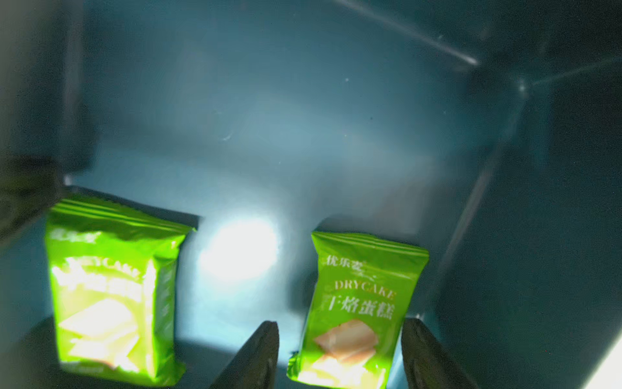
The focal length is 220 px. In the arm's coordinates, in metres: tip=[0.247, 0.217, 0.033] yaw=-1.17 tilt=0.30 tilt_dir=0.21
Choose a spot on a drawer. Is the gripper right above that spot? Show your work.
Drawer: pixel (302, 117)
Spot straight below the gripper: (327, 314)
Error right in the image ≈ -0.012 m
Error up in the image ≈ 0.083 m
Image right, in the arm's axes = (cos(yaw), sin(yaw)) = (cos(-1.17), sin(-1.17)) = (0.390, -0.921)
Image up, in the arm's axes = (-sin(yaw), cos(yaw)) = (0.921, 0.390)
Move = error right * image right + error up * image up = -0.012 * (0.390, -0.921) + 0.083 * (0.921, 0.390) = (0.072, 0.043) m
Goal = tip + move = (0.247, 0.217) + (0.072, 0.043) = (0.319, 0.260) m
Length of the move = sqrt(0.072^2 + 0.043^2) = 0.084 m
Lined up (within 0.02 m)? 0.084 >= 0.02, so no
